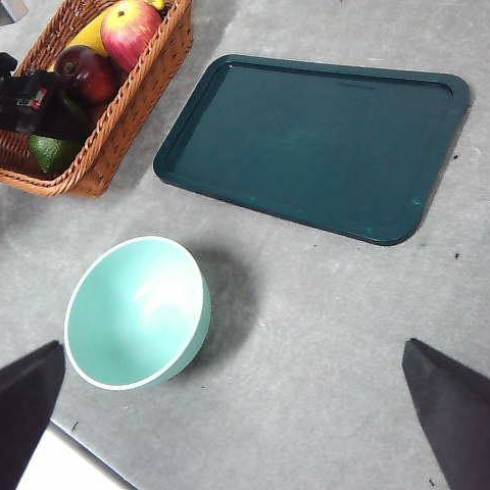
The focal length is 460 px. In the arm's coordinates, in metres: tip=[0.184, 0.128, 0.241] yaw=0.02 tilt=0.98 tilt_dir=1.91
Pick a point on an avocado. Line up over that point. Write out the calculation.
Avocado: pixel (53, 154)
Spot straight below the gripper: (373, 453)
Gap right in the image: about -0.274 m
Gap up in the image: about 0.288 m
Image right, in the arm's axes = (cos(yaw), sin(yaw)) = (cos(0.02), sin(0.02)) = (1.000, 0.020)
Image up, in the arm's axes = (-sin(yaw), cos(yaw)) = (-0.020, 1.000)
Move = gap right * image right + gap up * image up = -0.274 * (1.000, 0.020) + 0.288 * (-0.020, 1.000) = (-0.280, 0.283) m
Goal = tip + move = (0.184, 0.128) + (-0.280, 0.283) = (-0.096, 0.411) m
Length of the move = sqrt((-0.280)^2 + 0.283^2) = 0.398 m
Already lined up (within 0.02 m)? 0.398 >= 0.02, so no
